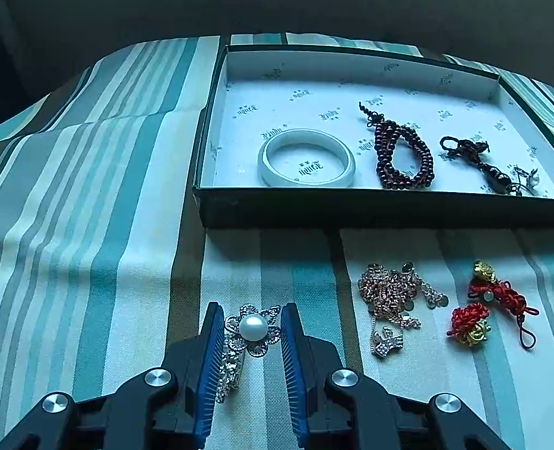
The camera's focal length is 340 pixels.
For this image, is the camera closer to the spot at (402,135) or not, when compared with the spot at (22,416)? (Y/N)
N.

Say the depth of the spot at (154,151). [centimetres]
25.3 cm.

Relative to the camera, is the spot at (317,279) nearer than the spot at (239,3)? (Y/N)
Y.

